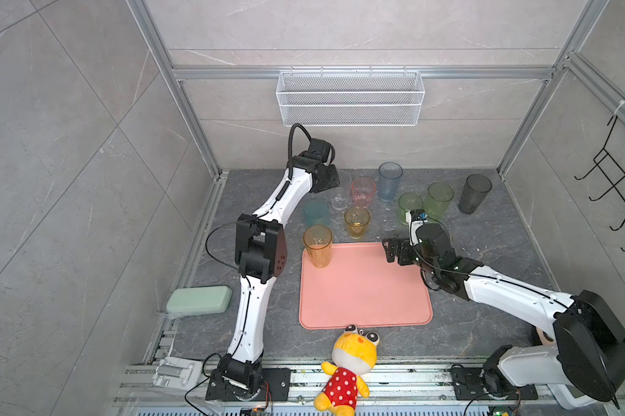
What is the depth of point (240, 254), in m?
0.621
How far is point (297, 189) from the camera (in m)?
0.691
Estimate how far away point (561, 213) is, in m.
0.983
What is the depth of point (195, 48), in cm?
90.3
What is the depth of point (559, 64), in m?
0.919
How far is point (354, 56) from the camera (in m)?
0.920
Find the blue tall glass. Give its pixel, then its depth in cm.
(389, 175), 103.4 cm
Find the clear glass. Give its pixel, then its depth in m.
(339, 203), 1.094 m
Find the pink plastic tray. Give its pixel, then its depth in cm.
(358, 281), 92.7 cm
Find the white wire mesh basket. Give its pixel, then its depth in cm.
(301, 104), 95.8 cm
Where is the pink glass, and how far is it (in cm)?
(363, 189), 110.9 cm
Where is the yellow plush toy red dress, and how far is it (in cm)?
(354, 352), 73.0 cm
